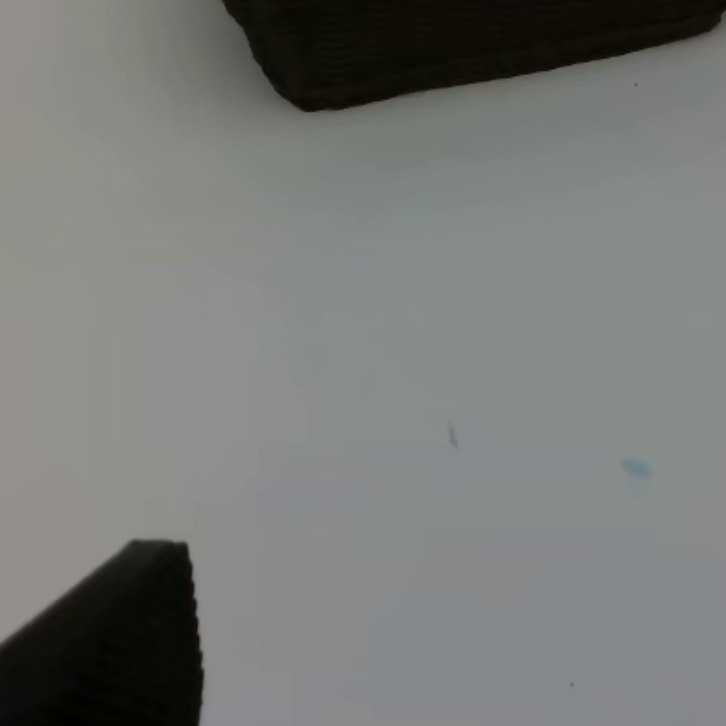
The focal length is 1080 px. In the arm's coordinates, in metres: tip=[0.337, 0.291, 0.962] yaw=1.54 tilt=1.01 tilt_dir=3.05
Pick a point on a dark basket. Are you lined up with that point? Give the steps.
Dark basket: pixel (486, 16)
Where the gripper would land if it went straight down: below the picture
Error right in the picture ≈ 0.013 m
Error up in the picture ≈ 0.343 m
Picture right, in the arm's axes = (cos(yaw), sin(yaw)) = (cos(1.54), sin(1.54)) = (0.031, 1.000)
Picture up, in the arm's axes = (-sin(yaw), cos(yaw)) = (-1.000, 0.031)
Move = error right × picture right + error up × picture up = 0.013 × (0.031, 1.000) + 0.343 × (-1.000, 0.031) = (-0.343, 0.024) m
Target = tip + move = (0.337, 0.291) + (-0.343, 0.024) = (-0.006, 0.315) m
Length of the move = √((-0.343)² + 0.024²) = 0.344 m
Lined up (within 0.02 m)? 0.344 ≥ 0.02, so no
